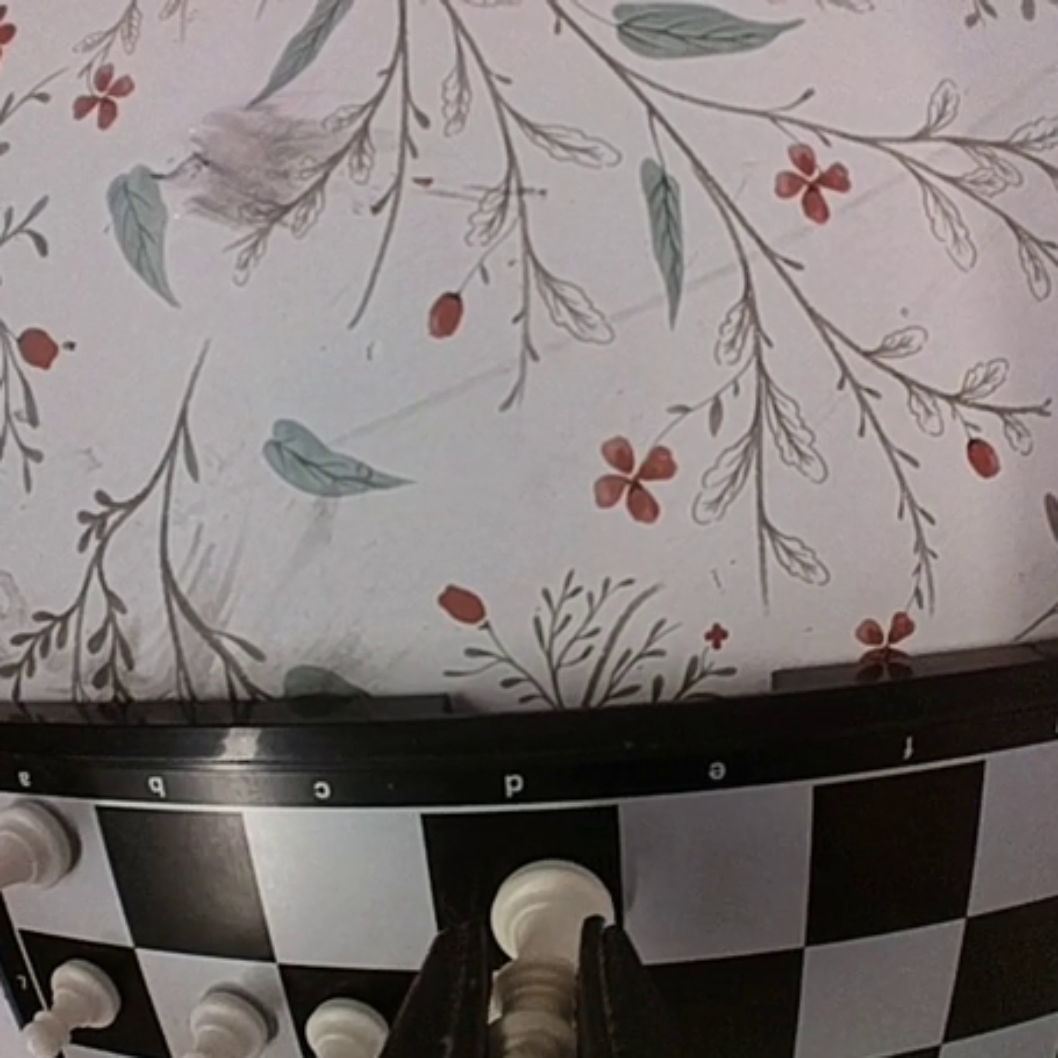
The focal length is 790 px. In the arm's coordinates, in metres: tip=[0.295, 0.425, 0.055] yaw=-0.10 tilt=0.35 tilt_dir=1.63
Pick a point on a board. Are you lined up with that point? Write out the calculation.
Board: pixel (873, 882)
Where the gripper would land: (541, 872)
Offset right in the picture ≈ 0.056 m
Offset up in the picture ≈ -0.007 m
Picture right, in the arm's axes = (cos(yaw), sin(yaw)) = (cos(-0.10), sin(-0.10)) = (0.995, -0.100)
Picture up, in the arm's axes = (-sin(yaw), cos(yaw)) = (0.100, 0.995)
Move = offset right × picture right + offset up × picture up = 0.056 × (0.995, -0.100) + (-0.007) × (0.100, 0.995) = (0.055, -0.013) m
New position = tip + move = (0.295, 0.425) + (0.055, -0.013) = (0.350, 0.412) m
Distance to move = √(0.055² + (-0.013)²) = 0.057 m
Lined up (within 0.02 m)? 0.057 ≥ 0.02, so no
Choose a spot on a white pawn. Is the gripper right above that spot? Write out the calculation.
White pawn: pixel (87, 1001)
Where the gripper would land: (541, 872)
Offset right in the picture ≈ -0.092 m
Offset up in the picture ≈ -0.037 m
Picture right, in the arm's axes = (cos(yaw), sin(yaw)) = (cos(-0.10), sin(-0.10)) = (0.995, -0.100)
Picture up, in the arm's axes = (-sin(yaw), cos(yaw)) = (0.100, 0.995)
Move = offset right × picture right + offset up × picture up = -0.092 × (0.995, -0.100) + (-0.037) × (0.100, 0.995) = (-0.095, -0.028) m
New position = tip + move = (0.295, 0.425) + (-0.095, -0.028) = (0.200, 0.397) m
Distance to move = √((-0.095)² + (-0.028)²) = 0.099 m
Lined up (within 0.02 m)? 0.099 ≥ 0.02, so no
